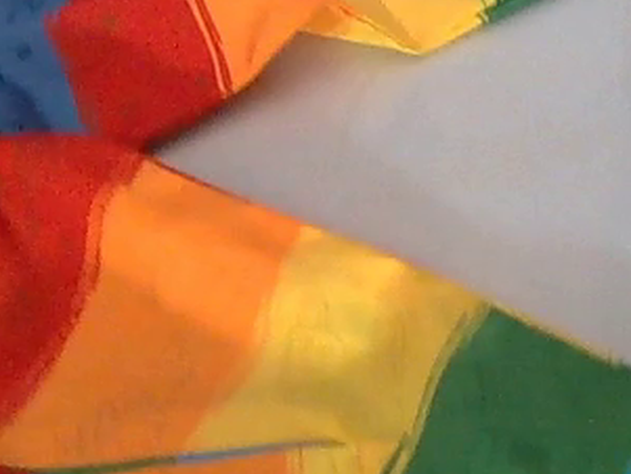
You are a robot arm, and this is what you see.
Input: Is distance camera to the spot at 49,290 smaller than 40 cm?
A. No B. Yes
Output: B. Yes
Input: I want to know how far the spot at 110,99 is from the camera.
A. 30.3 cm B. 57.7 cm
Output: A. 30.3 cm
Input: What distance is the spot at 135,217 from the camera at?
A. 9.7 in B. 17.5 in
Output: A. 9.7 in
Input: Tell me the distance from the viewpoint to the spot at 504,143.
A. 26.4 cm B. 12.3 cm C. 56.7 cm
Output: A. 26.4 cm
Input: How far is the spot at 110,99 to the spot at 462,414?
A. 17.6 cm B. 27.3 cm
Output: A. 17.6 cm
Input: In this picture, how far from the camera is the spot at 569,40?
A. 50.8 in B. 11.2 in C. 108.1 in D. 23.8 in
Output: B. 11.2 in
